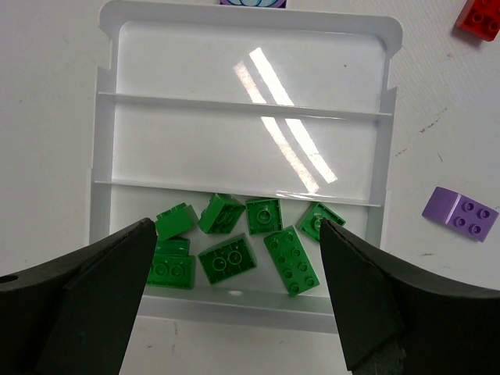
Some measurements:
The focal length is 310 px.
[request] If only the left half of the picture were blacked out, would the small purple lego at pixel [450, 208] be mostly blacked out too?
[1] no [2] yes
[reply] [1]
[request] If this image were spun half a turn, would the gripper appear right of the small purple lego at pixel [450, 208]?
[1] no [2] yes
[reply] [2]
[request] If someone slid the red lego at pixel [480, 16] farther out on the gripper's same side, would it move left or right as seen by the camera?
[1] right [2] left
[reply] [1]
